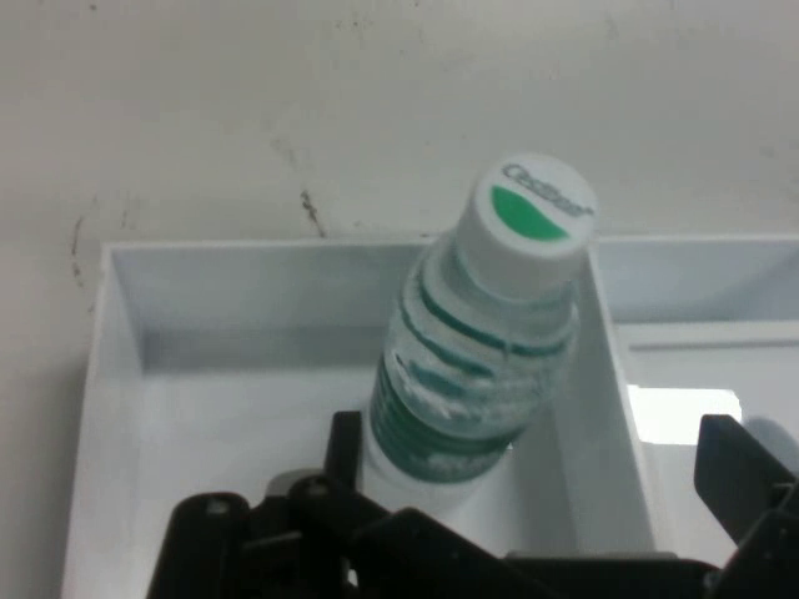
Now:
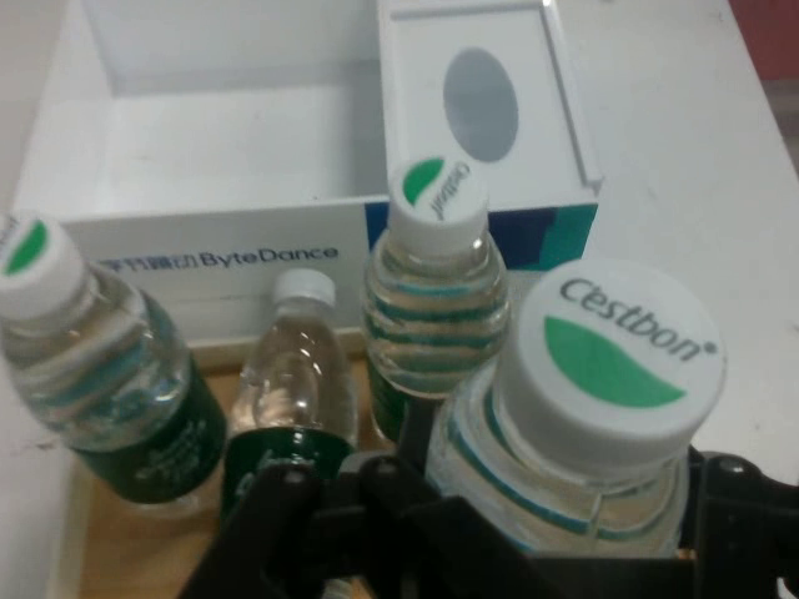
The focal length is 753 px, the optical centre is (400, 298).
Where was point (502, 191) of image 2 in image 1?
out of view
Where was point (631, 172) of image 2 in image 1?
out of view
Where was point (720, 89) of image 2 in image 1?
out of view
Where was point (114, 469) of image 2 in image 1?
out of view
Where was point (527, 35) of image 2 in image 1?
out of view
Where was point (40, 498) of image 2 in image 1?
out of view
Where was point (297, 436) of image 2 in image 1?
out of view
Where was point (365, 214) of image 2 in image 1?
out of view
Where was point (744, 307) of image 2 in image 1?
out of view
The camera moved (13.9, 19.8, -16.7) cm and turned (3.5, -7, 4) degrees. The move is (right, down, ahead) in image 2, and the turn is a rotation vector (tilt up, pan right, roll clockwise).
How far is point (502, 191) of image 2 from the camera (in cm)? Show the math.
Match in image 1: out of view, so can't triangulate
Estimated depth ≈ 38.3 cm
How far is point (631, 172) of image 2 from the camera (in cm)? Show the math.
Match in image 1: out of view, so can't triangulate
Estimated depth ≈ 48.4 cm
